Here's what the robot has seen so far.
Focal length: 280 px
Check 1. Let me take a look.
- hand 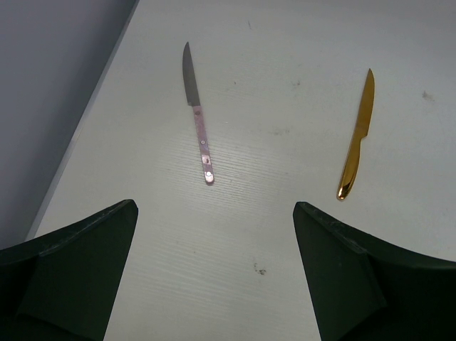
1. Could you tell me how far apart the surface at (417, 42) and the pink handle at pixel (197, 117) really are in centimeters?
37.2 centimetres
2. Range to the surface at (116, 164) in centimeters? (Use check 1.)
37.4 centimetres
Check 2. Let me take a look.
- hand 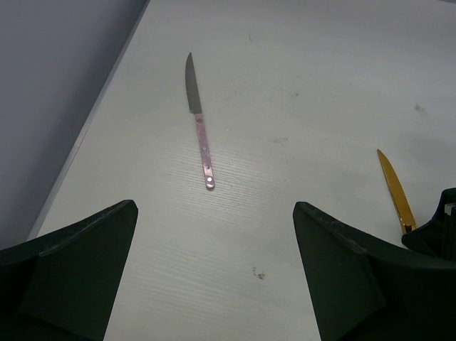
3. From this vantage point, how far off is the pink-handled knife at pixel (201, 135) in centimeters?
39.9 centimetres
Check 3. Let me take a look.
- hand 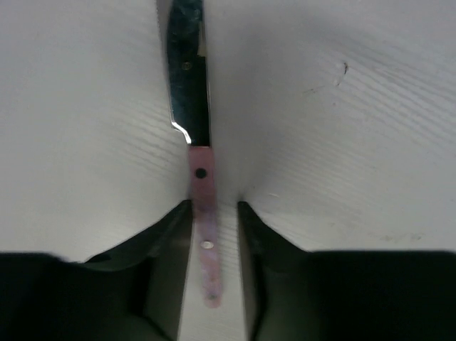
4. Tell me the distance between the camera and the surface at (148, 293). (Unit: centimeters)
6.4 centimetres
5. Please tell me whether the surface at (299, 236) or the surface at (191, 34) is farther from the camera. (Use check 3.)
the surface at (299, 236)
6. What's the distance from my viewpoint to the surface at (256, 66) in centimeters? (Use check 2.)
44.7 centimetres
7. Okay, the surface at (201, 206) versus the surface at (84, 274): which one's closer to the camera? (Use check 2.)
the surface at (84, 274)
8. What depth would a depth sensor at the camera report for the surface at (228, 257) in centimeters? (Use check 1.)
33.7 centimetres
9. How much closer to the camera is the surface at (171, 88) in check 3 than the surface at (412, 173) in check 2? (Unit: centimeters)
27.1 centimetres
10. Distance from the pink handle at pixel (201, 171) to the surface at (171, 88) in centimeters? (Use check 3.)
4.1 centimetres
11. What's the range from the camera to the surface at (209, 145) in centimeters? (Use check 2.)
39.6 centimetres
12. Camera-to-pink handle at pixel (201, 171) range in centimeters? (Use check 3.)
13.7 centimetres
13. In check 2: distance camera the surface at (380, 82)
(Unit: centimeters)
44.2 centimetres
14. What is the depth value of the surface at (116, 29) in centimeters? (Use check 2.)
47.2 centimetres
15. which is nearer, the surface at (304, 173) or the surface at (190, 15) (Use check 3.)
the surface at (190, 15)
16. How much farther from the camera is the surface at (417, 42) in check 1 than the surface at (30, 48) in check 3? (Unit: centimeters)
32.4 centimetres
